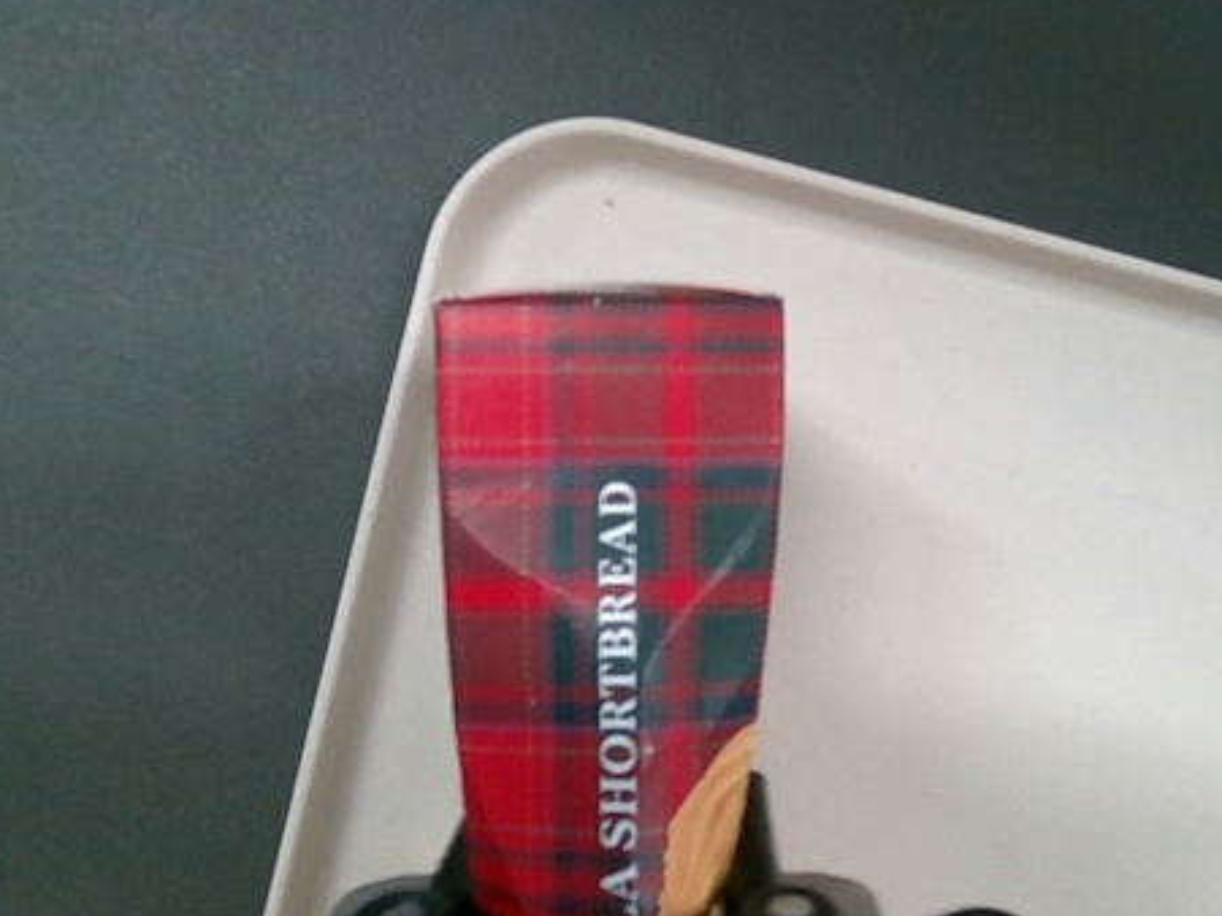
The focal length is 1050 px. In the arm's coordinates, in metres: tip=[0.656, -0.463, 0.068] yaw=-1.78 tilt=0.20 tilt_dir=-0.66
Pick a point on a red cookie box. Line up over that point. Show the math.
Red cookie box: pixel (608, 627)
Spot straight below the gripper: (612, 814)
Gap right in the picture ~ -0.001 m
Gap up in the picture ~ 0.035 m
Picture right, in the arm's axes = (cos(yaw), sin(yaw)) = (cos(-1.78), sin(-1.78)) = (-0.208, -0.978)
Picture up, in the arm's axes = (-sin(yaw), cos(yaw)) = (0.978, -0.208)
Move = gap right * picture right + gap up * picture up = -0.001 * (-0.208, -0.978) + 0.035 * (0.978, -0.208) = (0.034, -0.006) m
Target = tip + move = (0.656, -0.463) + (0.034, -0.006) = (0.690, -0.469) m
Distance to move = sqrt(0.034**2 + (-0.006)**2) = 0.035 m
Already lined up (within 0.02 m)? 0.035 >= 0.02, so no
